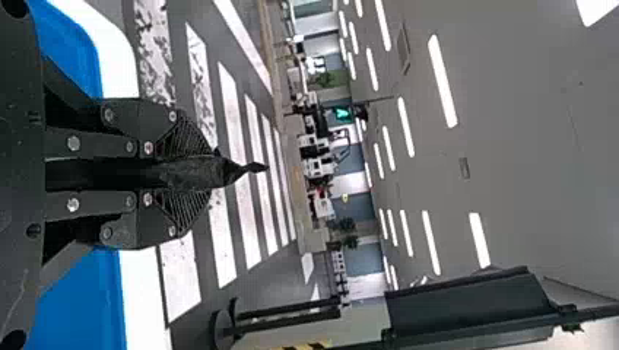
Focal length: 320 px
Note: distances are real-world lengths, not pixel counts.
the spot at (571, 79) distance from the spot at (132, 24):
2.9 m
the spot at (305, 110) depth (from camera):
8.4 m
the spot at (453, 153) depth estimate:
4.3 m
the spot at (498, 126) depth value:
3.0 m
